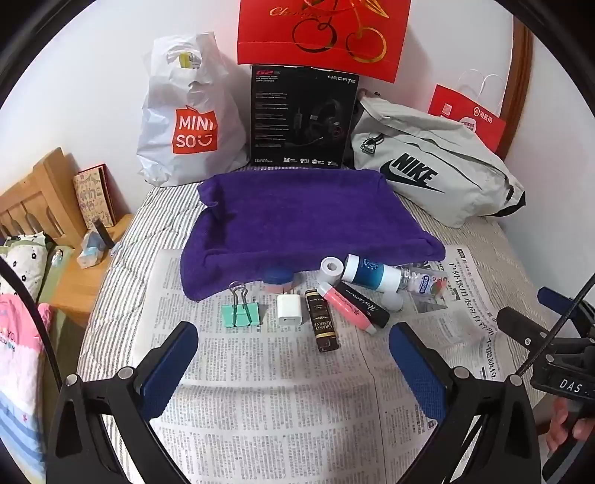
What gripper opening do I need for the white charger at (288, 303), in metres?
0.027 m
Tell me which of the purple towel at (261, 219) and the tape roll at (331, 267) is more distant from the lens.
The purple towel
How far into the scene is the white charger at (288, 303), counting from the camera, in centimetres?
25.0 cm
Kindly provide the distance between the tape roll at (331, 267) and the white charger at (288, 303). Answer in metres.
0.076 m
